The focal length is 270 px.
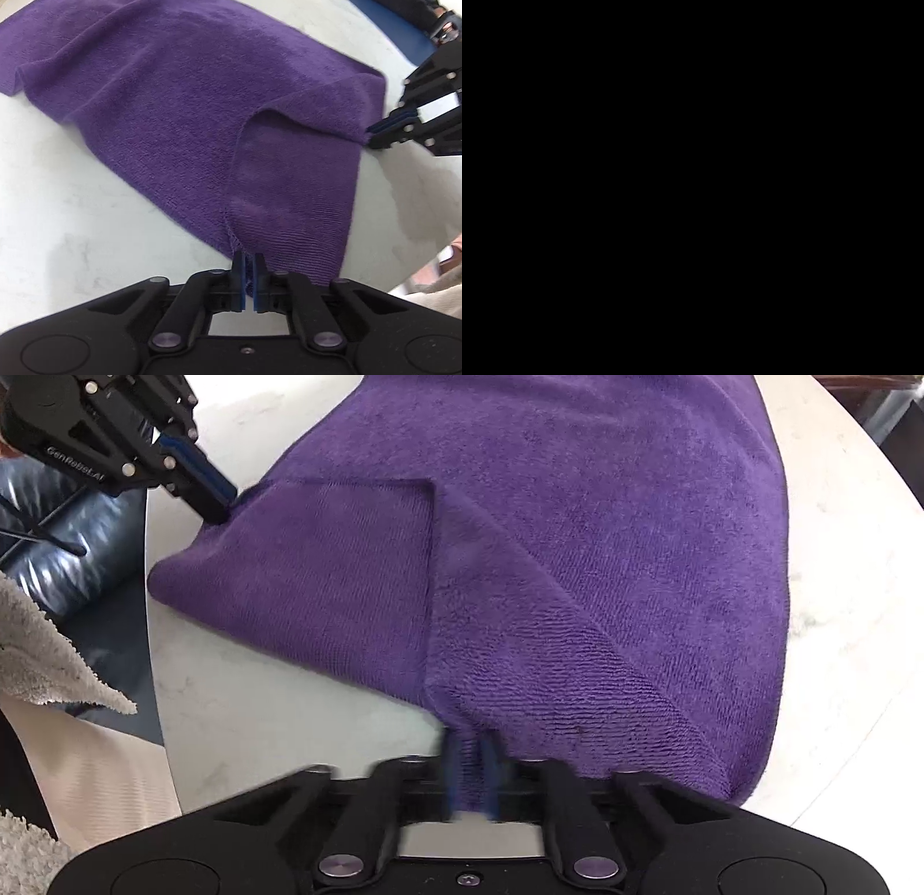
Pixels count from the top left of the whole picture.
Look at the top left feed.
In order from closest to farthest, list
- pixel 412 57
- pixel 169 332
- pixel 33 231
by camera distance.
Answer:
pixel 169 332 < pixel 33 231 < pixel 412 57

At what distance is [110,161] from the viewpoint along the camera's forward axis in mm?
178

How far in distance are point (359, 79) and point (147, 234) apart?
28.9cm

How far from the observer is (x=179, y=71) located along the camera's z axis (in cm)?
23.0

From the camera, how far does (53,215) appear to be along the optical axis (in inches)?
6.05

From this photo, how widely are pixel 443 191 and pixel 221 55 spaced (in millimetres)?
293

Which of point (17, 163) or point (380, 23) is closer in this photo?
point (17, 163)

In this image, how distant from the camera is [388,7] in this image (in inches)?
21.84

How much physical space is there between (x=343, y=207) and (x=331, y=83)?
14.5cm

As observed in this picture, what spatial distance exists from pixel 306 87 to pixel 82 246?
0.240 metres

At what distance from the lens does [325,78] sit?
27.3cm

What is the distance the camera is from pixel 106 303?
0.240 ft

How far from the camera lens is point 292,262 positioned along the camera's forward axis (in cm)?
17.4

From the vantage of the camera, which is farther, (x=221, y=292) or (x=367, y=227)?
(x=367, y=227)

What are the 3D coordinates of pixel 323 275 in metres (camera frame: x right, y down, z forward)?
(0.063, 0.060, 0.174)

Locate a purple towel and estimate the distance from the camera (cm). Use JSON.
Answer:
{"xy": [168, 65], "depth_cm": 23.0}

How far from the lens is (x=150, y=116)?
20.1 cm

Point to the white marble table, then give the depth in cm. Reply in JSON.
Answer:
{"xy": [40, 208], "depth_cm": 15.3}

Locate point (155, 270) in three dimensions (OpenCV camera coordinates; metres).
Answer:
(-0.046, 0.049, 0.155)
